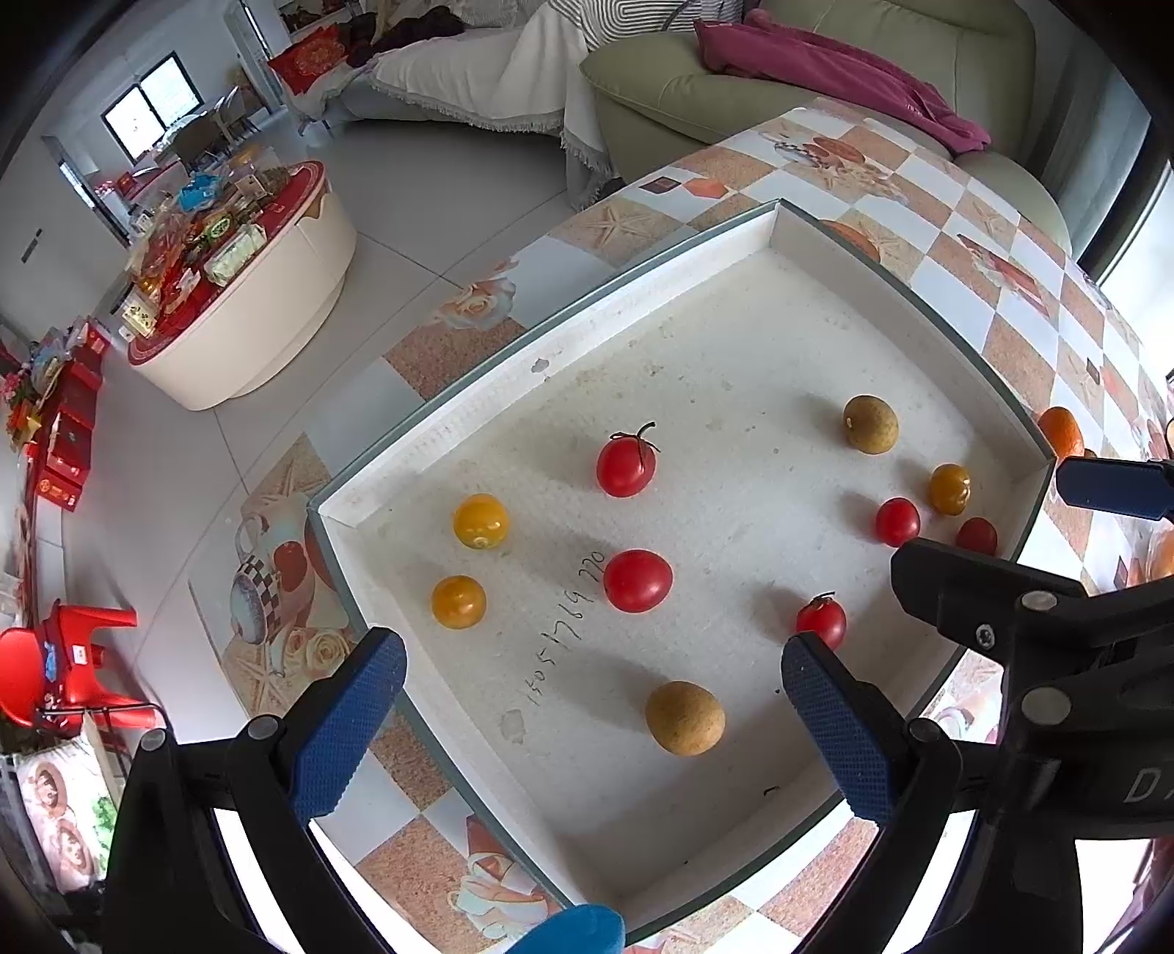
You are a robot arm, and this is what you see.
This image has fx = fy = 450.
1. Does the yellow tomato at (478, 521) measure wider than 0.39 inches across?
Yes.
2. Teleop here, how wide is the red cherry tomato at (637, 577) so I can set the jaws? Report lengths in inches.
0.9
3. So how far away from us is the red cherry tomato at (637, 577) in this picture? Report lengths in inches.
6.0
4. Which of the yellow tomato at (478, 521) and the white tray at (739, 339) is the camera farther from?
white tray
